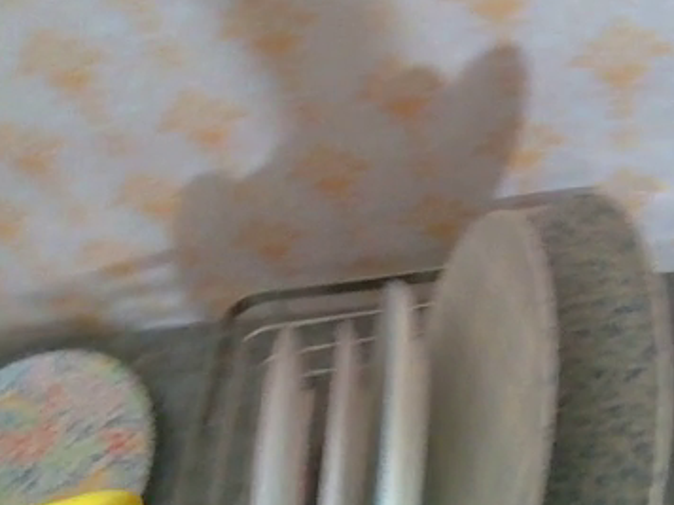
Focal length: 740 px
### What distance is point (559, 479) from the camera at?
The depth is 0.357 meters.

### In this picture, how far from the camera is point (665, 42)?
0.432 meters, roughly.

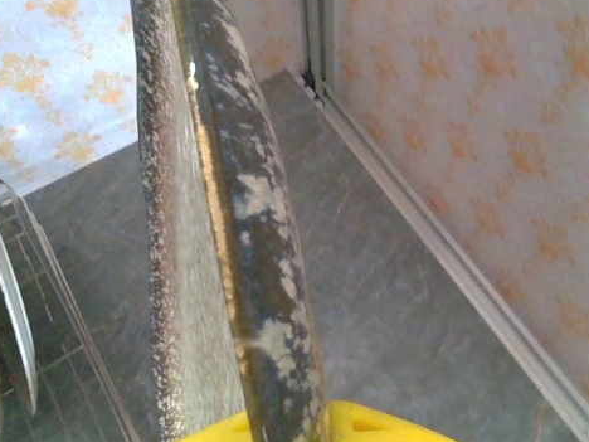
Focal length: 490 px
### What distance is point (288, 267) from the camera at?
The depth is 0.061 meters.

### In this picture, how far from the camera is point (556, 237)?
0.455 meters, roughly.

